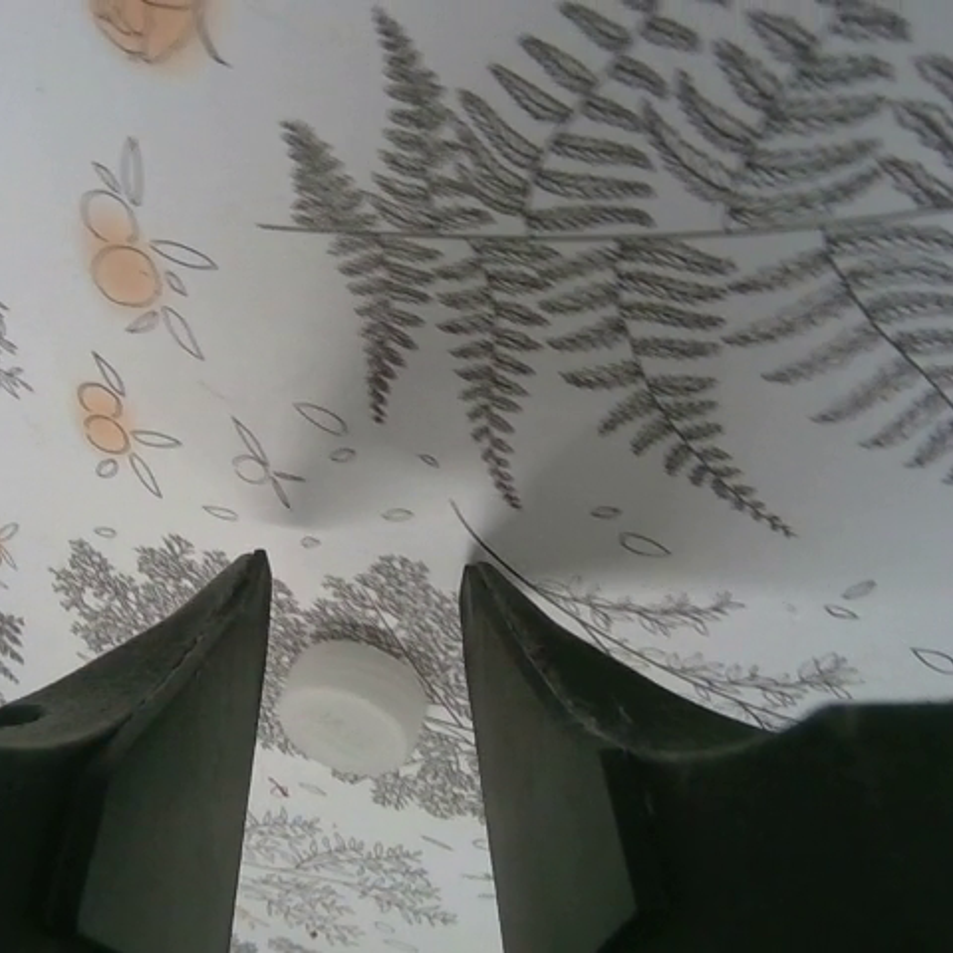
Q1. How much lateral travel brings the tool tip in line with the small white bottle cap at <354, 705> (centimeters)? Count right as positive.
A1. -0.2

